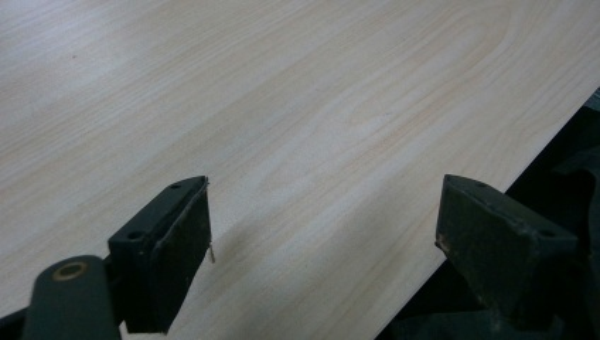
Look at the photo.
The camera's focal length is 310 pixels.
Need to know if point (245, 320) is further from the camera than point (130, 78). (yes/no)
no
Camera-to-point (44, 33) range? Give it in cm.
15.9 cm
Let me check the distance from point (193, 136) to point (146, 34). Give it in cm.
7.0 cm
I'm wondering how far point (245, 320) is from point (130, 78). Give it in cm.
12.3 cm
Camera distance of point (197, 172)? Give it in cm.
12.8 cm
